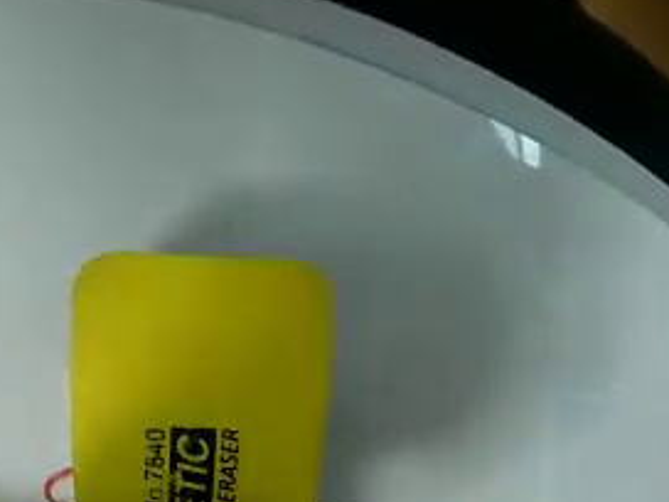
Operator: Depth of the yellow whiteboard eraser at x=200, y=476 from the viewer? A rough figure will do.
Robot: 8 centimetres
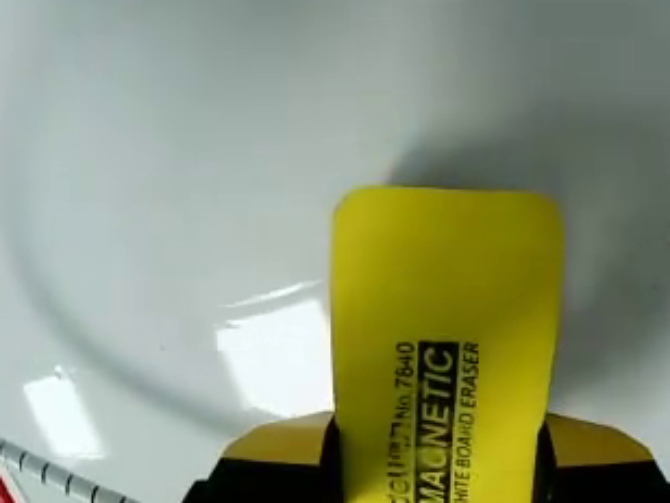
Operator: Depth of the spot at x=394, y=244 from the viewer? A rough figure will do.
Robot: 9 centimetres
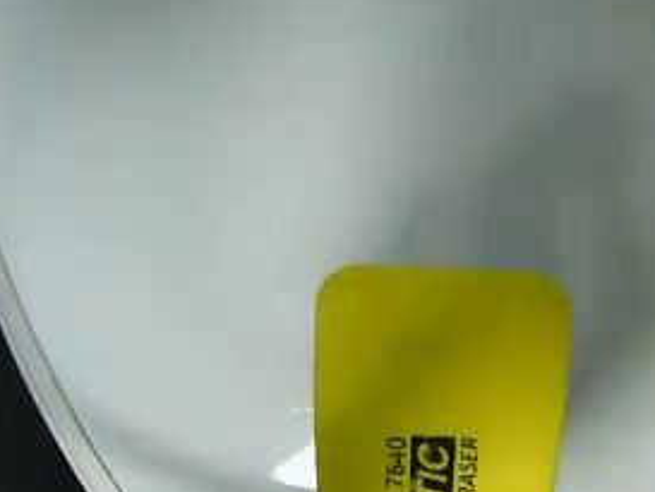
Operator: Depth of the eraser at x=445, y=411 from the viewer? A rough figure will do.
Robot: 9 centimetres
